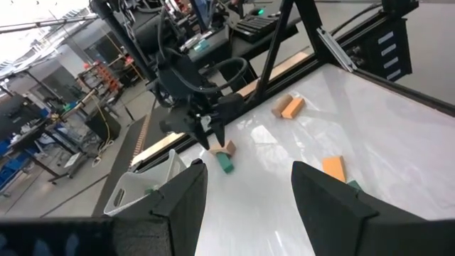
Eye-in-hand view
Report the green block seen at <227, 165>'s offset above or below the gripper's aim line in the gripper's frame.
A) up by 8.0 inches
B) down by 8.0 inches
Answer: B
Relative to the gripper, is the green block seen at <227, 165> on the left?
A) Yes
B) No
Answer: A
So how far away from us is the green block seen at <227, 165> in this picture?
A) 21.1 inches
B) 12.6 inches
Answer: A
